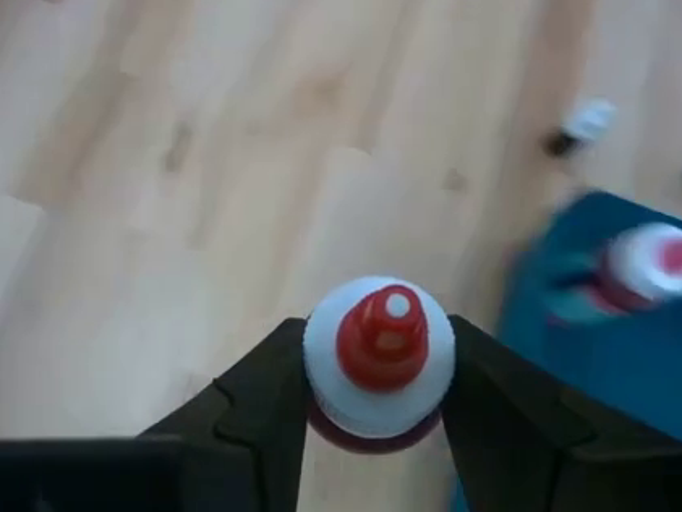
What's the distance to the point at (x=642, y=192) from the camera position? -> 32.1 cm
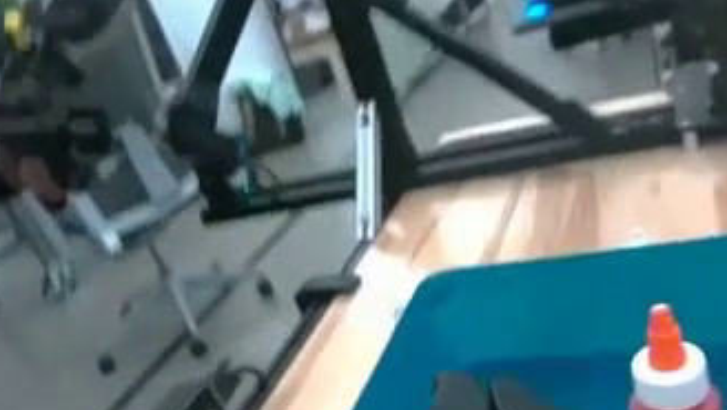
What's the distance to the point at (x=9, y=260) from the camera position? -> 429.7 cm
